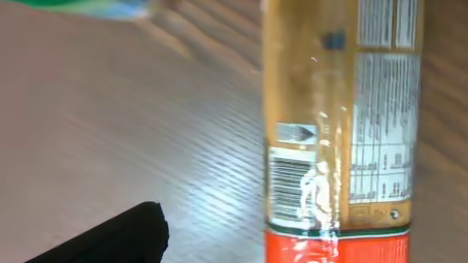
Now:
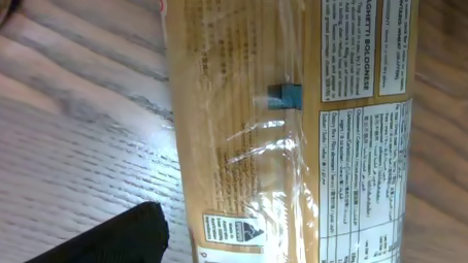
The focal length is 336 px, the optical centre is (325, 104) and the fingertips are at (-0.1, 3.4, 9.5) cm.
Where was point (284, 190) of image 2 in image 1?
[329, 106]
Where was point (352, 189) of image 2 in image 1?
[375, 112]
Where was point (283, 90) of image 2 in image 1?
[333, 36]
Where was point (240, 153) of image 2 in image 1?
[303, 78]
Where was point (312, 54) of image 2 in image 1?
[352, 14]
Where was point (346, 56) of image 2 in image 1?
[373, 17]
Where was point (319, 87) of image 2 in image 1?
[355, 35]
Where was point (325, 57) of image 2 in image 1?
[359, 17]
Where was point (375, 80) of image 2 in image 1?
[393, 36]
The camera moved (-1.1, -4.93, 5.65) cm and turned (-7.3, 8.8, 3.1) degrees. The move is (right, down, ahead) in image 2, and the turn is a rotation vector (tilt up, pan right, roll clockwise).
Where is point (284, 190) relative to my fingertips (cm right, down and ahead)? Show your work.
In image 1: (329, 106)
Lens distortion: small
Without the rotation = (329, 106) rotated by (7.3, -8.8, -3.1) degrees = (276, 64)
Disparity in y = 64 - 190 = -126 px
Pixels from centre = 64 - 104 = -40 px
Depth = (focal length * move down - pixels from centre * move ahead) / disparity = (336 * (-4.93) - (-40) * 5.65) / (-126) = (-1656.48 - (-226)) / (-126) = -1430.48 / (-126) = 11.4 cm
Right of the camera = (x - centre x) * depth / focal length = (284 - 325) * 11.4 / 336 = -1.4 cm
Down from the camera = (y - centre y) * depth / focal length = (190 - 104) * 11.4 / 336 = 2.9 cm
From the fingertips = (right, down, depth) - fingertips = (-1.4, 2.9, 11.4) - (-0.1, 3.4, 9.5) = (-1.3, -0.5, 1.9) cm
Is that point where the fingertips would close? no
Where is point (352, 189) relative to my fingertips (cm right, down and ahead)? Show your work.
In image 1: (375, 112)
Lens distortion: small
Without the rotation = (375, 112) rotated by (7.3, -8.8, -3.1) degrees = (322, 68)
Disparity in y = 68 - 189 = -121 px
Pixels from centre = 68 - 104 = -36 px
Depth = (focal length * move down - pixels from centre * move ahead) / disparity = (336 * (-4.93) - (-36) * 5.65) / (-121) = (-1656.48 - (-203.4)) / (-121) = -1453.08 / (-121) = 12.0 cm
Right of the camera = (x - centre x) * depth / focal length = (352 - 325) * 12.0 / 336 = 1.0 cm
Down from the camera = (y - centre y) * depth / focal length = (189 - 104) * 12.0 / 336 = 3.0 cm
From the fingertips = (right, down, depth) - fingertips = (1.0, 3.0, 12.0) - (-0.1, 3.4, 9.5) = (1.1, -0.4, 2.5) cm
Is that point where the fingertips would close? no
